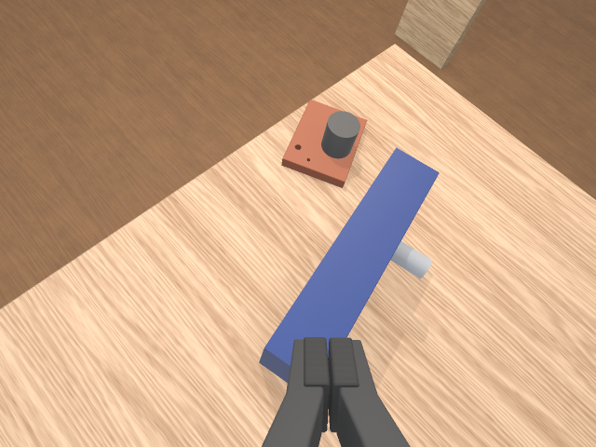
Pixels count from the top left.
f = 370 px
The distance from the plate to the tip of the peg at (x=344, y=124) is 3.8 cm.
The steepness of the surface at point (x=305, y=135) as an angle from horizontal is 0°.
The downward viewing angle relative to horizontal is 64°.
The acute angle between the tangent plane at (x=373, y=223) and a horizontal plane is 0°.
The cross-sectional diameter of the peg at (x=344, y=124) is 3.5 cm.
